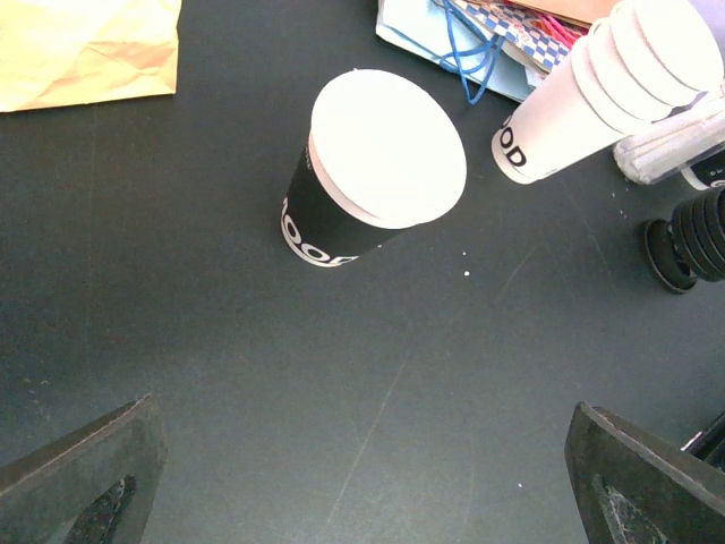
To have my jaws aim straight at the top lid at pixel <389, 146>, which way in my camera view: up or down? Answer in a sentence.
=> From the wrist cam's viewpoint, getting the tool on the top lid at pixel <389, 146> means going up.
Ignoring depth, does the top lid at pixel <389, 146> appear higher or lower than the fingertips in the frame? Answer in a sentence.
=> The top lid at pixel <389, 146> is higher in the frame.
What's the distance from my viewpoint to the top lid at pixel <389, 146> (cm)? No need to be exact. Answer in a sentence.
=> Judging by eye, the top lid at pixel <389, 146> is 22cm from the camera.
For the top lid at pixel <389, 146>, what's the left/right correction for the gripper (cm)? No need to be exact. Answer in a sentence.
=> To line the gripper up with the top lid at pixel <389, 146>, it needs to move 1cm right.
